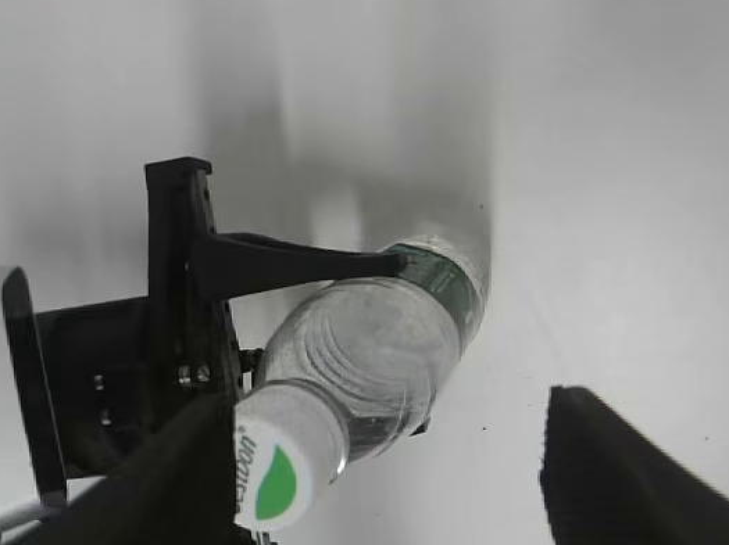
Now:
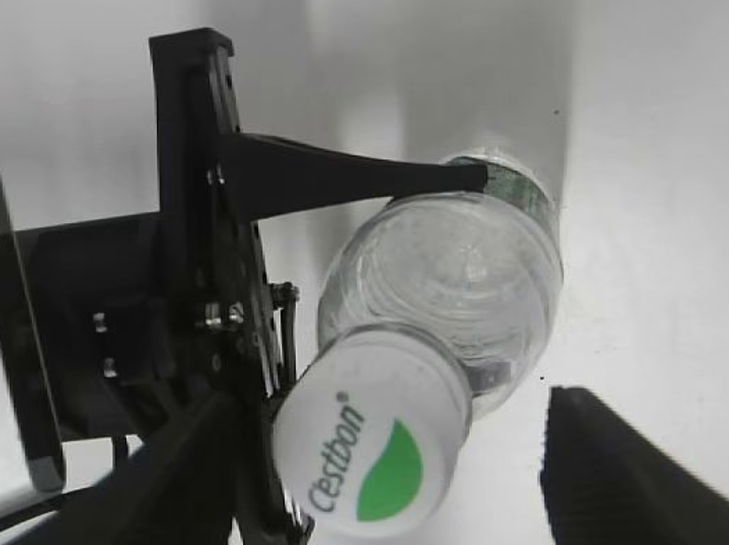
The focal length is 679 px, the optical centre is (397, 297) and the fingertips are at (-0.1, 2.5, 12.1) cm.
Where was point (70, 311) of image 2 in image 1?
[76, 374]
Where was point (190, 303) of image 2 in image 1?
[169, 366]
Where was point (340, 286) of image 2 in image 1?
[272, 353]
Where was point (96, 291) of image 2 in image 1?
[97, 358]
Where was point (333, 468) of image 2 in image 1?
[239, 480]
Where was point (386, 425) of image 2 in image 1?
[270, 449]
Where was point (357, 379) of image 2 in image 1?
[252, 416]
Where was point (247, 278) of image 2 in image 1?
[217, 346]
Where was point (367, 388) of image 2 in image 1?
[258, 423]
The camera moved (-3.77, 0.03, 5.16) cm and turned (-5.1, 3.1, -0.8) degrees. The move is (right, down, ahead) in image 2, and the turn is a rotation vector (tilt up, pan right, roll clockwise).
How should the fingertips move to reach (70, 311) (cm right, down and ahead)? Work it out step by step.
Match in image 1: (76, 374)
Lens distortion: small
With the camera's turn undone = (76, 374) rotated by (5.1, -3.1, 0.8) degrees = (31, 310)
Parallax in x = 31 - 70 = -39 px
Pixels from centre = 31 - 397 = -366 px
Depth = (focal length · move right - pixels from centre · move ahead) / parallax = (679 · (-3.77) - (-366) · 5.16) / (-39) = (-2559.83 - (-1888.56)) / (-39) = -671.27 / (-39) = 17.2 cm
Right of the camera = (x - centre x) · depth / focal length = (70 - 397) · 17.2 / 679 = -8.3 cm
Down from the camera = (y - centre y) · depth / focal length = (311 - 297) · 17.2 / 679 = 0.4 cm
Offset = (right, down, depth) - fingertips = (-8.3, 0.4, 17.2) - (-0.1, 2.5, 12.1) = (-8.2, -2.1, 5.1) cm
Would the fingertips close on that exact spot? no
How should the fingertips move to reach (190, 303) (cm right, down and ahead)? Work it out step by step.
Match in image 1: (169, 366)
Lens distortion: small
With the camera's turn undone = (169, 366) rotated by (5.1, -3.1, 0.8) degrees = (128, 303)
Parallax in x = 128 - 190 = -62 px
Pixels from centre = 128 - 397 = -269 px
Depth = (focal length · move right - pixels from centre · move ahead) / parallax = (679 · (-3.77) - (-269) · 5.16) / (-62) = (-2559.83 - (-1388.04)) / (-62) = -1171.79 / (-62) = 18.9 cm
Right of the camera = (x - centre x) · depth / focal length = (190 - 397) · 18.9 / 679 = -5.8 cm
Down from the camera = (y - centre y) · depth / focal length = (303 - 297) · 18.9 / 679 = 0.2 cm
Offset = (right, down, depth) - fingertips = (-5.8, 0.2, 18.9) - (-0.1, 2.5, 12.1) = (-5.7, -2.3, 6.8) cm
Would the fingertips close on that exact spot? no
